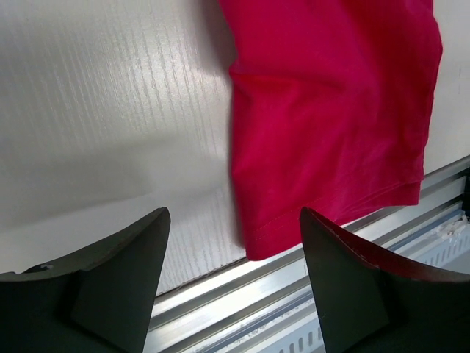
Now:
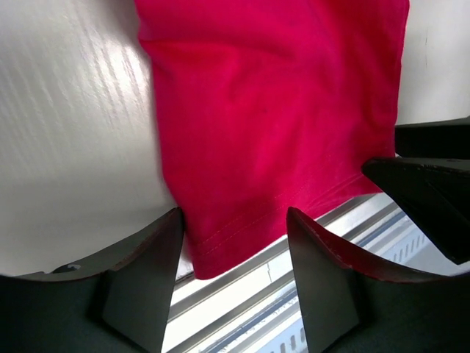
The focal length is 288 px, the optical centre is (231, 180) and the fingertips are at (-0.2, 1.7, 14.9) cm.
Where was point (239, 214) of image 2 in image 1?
[286, 211]
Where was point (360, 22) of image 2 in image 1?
[398, 61]
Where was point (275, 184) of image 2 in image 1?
[316, 189]
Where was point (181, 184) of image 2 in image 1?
[245, 183]
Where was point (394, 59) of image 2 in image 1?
[427, 93]
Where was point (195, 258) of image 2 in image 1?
[249, 242]
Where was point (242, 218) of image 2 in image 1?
[289, 213]
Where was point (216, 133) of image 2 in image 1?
[275, 145]
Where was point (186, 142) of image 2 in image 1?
[252, 151]
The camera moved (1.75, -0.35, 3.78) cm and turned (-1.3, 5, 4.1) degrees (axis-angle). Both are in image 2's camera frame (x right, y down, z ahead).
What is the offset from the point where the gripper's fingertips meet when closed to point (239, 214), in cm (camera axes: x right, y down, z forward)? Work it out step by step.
In image 1: (286, 211)
Lens distortion: small
Corrected for the turn = (286, 211) rotated by (1.3, -5, -4.1) degrees = (262, 201)
Disparity in x = 262 - 239 = 23 px
Pixels from centre = 262 - 231 = 31 px
Depth = (focal length × move right - pixels from centre × move ahead) / disparity = (288 × 1.75 - 31 × 3.78) / 23 = (504 - 117.18) / 23 = 386.82 / 23 = 16.8 cm
Right of the camera = (x - centre x) × depth / focal length = (239 - 231) × 16.8 / 288 = 0.5 cm
Down from the camera = (y - centre y) × depth / focal length = (214 - 180) × 16.8 / 288 = 2.0 cm
From the fingertips = (right, down, depth) - fingertips = (0.5, 2.0, 16.8) - (-0.2, 1.7, 14.9) = (0.7, 0.3, 1.9) cm
If I closed now, would that point be between the fingertips? maybe
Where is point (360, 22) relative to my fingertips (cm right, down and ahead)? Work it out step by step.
In image 1: (398, 61)
Lens distortion: small
Corrected for the turn = (398, 61) rotated by (1.3, -5, -4.1) degrees = (359, 48)
Disparity in y = 48 - 22 = 26 px
Pixels from centre = 48 - 180 = -132 px
Depth = (focal length × move down - pixels from centre × move ahead) / disparity = (288 × (-0.35) - (-132) × 3.78) / 26 = (-100.8 - (-498.96)) / 26 = 398.16 / 26 = 15.3 cm
Right of the camera ≈ 7.0 cm
Down from the camera ≈ -8.6 cm
From the fingertips = (right, down, depth) - fingertips = (7.0, -8.6, 15.3) - (-0.2, 1.7, 14.9) = (7.2, -10.3, 0.4) cm
If I closed now, would that point be between the fingertips? no
